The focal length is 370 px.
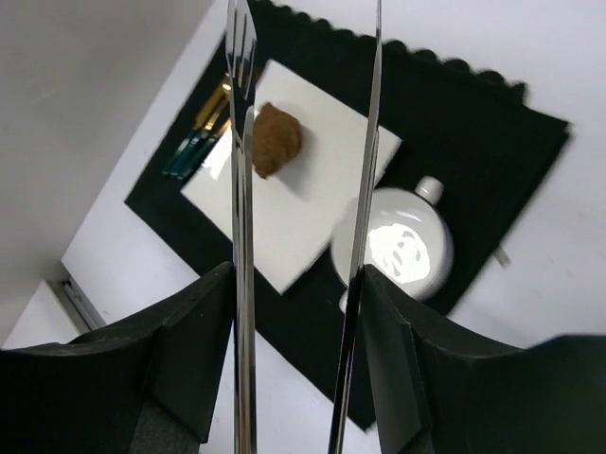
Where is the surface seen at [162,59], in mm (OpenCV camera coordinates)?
(-230, -255, 569)

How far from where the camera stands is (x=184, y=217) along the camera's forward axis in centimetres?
50.6

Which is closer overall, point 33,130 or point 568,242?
point 568,242

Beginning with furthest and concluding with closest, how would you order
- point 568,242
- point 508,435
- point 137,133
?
point 137,133, point 568,242, point 508,435

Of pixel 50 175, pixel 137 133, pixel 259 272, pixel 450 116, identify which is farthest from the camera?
pixel 137 133

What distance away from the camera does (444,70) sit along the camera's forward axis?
39.0 cm

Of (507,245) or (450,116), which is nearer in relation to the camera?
(507,245)

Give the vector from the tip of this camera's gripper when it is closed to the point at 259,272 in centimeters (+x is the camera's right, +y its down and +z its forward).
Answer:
(-5.4, 3.7, 28.2)

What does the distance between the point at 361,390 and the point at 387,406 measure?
289 millimetres

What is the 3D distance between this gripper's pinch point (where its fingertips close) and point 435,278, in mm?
201

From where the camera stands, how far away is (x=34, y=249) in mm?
585

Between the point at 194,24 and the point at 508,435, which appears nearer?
the point at 508,435

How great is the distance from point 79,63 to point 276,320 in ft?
1.414

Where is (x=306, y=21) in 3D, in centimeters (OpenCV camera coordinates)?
(-0.7, -26.7, 48.4)

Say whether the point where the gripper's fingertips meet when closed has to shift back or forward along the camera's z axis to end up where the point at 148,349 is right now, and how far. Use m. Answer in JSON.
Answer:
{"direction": "back", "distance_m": 0.077}

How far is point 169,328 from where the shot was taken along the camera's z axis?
0.082 metres

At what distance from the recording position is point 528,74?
0.361 meters

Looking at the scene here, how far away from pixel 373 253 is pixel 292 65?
0.889 feet

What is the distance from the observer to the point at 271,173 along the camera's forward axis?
0.392 metres

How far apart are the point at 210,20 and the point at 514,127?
1.543 ft

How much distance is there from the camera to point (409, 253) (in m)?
0.345

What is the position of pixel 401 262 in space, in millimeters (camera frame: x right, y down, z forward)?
(86, 36, 353)

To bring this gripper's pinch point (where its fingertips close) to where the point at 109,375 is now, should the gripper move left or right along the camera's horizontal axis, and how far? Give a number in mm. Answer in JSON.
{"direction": "left", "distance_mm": 26}

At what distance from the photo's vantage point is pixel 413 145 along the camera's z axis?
38.7 cm

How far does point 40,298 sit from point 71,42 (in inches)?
16.28

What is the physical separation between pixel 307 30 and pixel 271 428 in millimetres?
484

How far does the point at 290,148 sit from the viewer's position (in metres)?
0.407
